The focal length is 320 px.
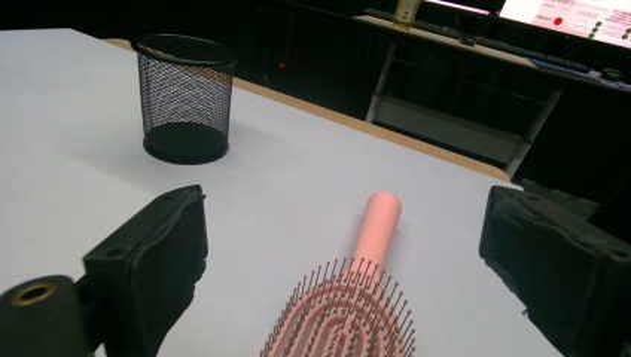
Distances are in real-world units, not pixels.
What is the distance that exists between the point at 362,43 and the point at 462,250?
1565 mm

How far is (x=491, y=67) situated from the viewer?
1011mm

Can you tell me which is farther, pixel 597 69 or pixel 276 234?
pixel 597 69

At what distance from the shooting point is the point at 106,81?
0.436 metres

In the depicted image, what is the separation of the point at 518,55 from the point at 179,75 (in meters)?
1.388

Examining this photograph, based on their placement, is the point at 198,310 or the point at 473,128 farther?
the point at 473,128

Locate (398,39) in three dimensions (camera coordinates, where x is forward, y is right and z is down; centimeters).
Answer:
(109.9, 28.7, -47.9)

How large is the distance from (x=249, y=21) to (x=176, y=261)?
6.379 feet

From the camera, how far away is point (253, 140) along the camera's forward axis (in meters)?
0.380

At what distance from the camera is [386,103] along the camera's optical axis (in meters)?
1.755

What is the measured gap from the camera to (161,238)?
6.8cm

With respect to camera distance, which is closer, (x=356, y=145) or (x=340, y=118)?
(x=356, y=145)

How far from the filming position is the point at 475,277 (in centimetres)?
26.1

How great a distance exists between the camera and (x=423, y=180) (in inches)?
15.18

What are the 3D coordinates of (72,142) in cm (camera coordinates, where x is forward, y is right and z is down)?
(30.0, -22.7, -3.5)

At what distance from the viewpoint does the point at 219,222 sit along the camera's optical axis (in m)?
0.252

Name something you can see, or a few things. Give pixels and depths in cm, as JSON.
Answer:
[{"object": "brush", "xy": [357, 296], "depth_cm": 19.5}]

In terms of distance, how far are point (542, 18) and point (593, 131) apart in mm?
711
